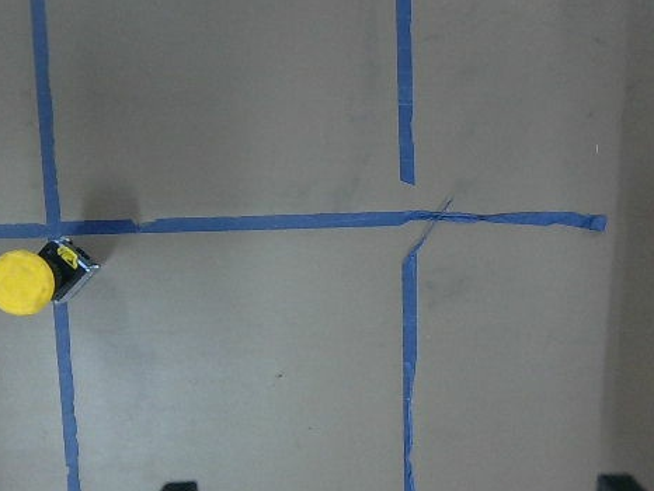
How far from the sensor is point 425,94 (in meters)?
0.435

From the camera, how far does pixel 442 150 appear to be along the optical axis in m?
0.438

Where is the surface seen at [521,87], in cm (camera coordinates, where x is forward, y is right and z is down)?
(43.3, 12.9, -10.5)

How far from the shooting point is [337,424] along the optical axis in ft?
1.494

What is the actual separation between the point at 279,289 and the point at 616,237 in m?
0.232

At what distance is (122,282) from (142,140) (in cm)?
9.8

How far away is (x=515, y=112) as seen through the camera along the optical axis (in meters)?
0.434

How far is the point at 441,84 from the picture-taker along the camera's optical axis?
0.435 metres

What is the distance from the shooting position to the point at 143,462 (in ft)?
1.516

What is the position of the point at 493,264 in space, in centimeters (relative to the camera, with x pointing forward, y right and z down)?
(44.3, 11.4, 1.3)

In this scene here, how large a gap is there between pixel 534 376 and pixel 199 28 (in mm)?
328

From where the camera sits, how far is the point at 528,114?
17.09 inches

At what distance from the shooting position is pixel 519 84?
0.433 m

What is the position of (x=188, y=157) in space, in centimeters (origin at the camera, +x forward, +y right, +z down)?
(44.4, -9.3, -5.9)

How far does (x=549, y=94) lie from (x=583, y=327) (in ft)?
0.526

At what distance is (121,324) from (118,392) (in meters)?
0.048

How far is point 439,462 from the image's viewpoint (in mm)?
455

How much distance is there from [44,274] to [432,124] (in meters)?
0.260
